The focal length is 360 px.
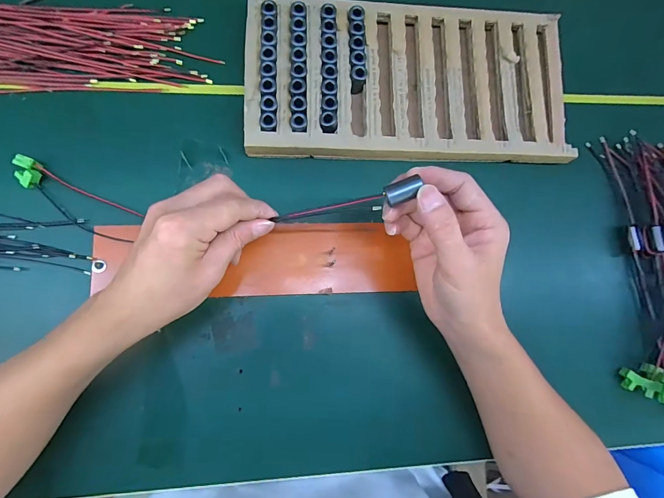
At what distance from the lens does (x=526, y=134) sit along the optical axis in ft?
1.348

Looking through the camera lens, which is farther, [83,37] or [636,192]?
[636,192]

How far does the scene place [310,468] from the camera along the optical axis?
1.139ft

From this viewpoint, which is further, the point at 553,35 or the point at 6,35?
the point at 553,35

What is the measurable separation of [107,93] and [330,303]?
1.043ft

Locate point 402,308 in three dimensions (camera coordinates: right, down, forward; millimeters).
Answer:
(70, 60, 369)

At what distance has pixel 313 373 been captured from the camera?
35.9 cm

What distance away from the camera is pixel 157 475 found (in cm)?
32.3

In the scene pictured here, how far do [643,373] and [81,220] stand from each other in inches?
24.08

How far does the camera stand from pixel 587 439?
327 millimetres

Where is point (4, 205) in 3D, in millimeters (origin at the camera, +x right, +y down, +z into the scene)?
(-318, -42, 333)

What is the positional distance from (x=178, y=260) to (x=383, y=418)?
0.845ft

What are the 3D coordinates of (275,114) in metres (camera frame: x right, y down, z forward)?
(-0.057, -0.135, 0.358)

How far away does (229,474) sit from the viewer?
33.9 cm

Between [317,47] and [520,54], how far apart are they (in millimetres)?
237

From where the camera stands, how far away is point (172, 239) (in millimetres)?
233

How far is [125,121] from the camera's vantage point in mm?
361

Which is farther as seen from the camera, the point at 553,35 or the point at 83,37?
the point at 553,35

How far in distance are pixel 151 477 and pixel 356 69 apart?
0.441 meters

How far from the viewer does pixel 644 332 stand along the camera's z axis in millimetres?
416

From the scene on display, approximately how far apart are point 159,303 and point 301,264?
0.149m
